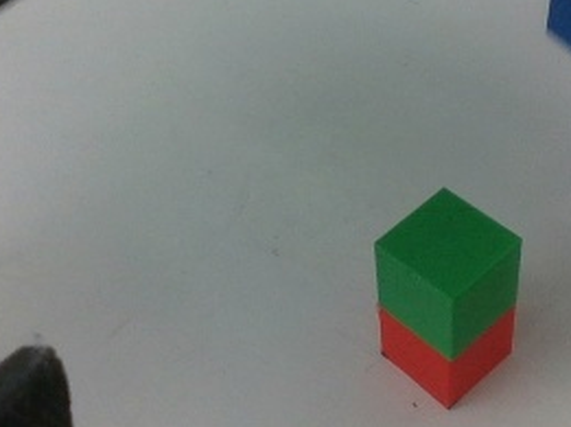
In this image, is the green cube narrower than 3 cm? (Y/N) N
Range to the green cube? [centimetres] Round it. 45
